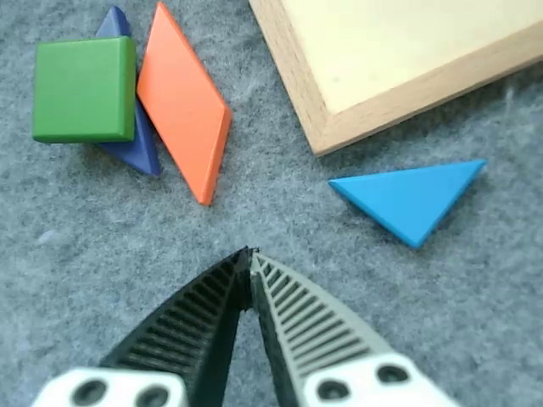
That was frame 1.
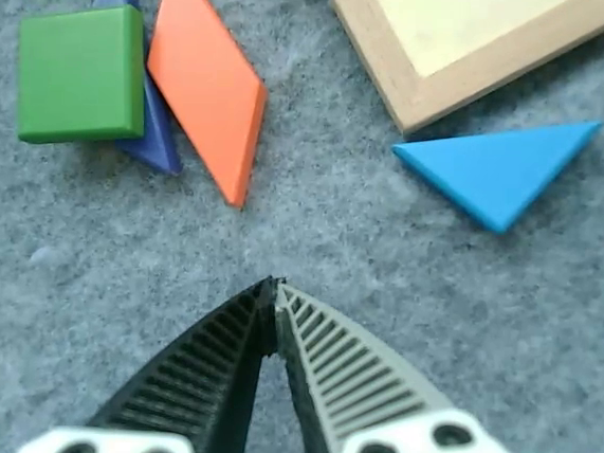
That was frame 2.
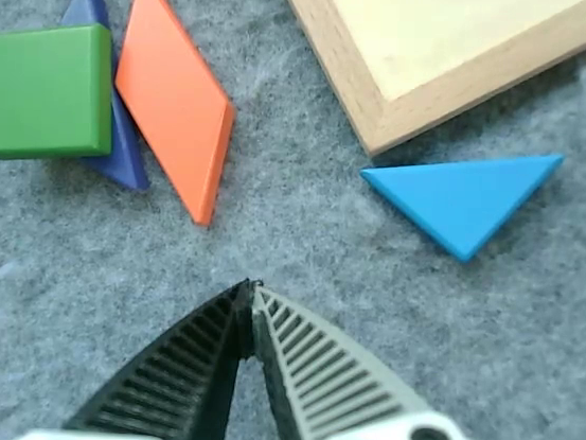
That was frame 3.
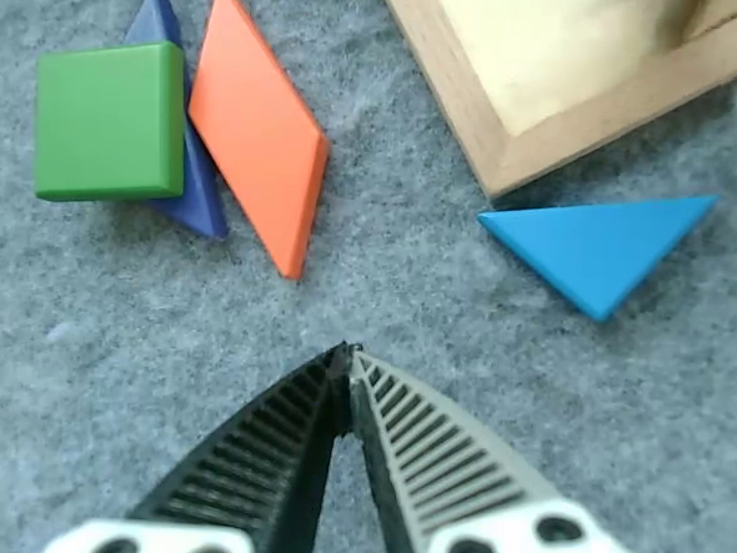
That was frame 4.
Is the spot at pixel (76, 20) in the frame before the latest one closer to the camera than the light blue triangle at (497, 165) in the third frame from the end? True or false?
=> False.
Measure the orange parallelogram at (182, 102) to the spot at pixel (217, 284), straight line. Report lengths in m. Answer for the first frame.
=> 0.062
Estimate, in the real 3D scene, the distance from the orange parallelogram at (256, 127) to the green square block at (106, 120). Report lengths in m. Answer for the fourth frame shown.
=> 0.033
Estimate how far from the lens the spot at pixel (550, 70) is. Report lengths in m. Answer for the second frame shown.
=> 0.119
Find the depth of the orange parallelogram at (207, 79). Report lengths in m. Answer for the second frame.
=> 0.128
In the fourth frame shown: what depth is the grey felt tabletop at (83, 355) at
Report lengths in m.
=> 0.145
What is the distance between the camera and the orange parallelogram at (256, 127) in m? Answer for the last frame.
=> 0.130
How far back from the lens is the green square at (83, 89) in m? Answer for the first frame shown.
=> 0.128
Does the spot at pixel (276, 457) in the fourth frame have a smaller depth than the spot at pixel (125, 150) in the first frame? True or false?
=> True.
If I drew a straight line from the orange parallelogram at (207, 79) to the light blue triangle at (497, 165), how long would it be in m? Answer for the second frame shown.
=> 0.077
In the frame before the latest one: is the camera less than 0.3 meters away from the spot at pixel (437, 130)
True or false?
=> True.
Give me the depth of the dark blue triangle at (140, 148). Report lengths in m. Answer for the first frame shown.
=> 0.132
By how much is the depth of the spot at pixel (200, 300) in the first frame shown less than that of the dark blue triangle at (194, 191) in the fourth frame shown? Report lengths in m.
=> 0.033
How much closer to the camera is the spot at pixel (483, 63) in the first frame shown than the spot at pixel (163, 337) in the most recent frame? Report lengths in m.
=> 0.025
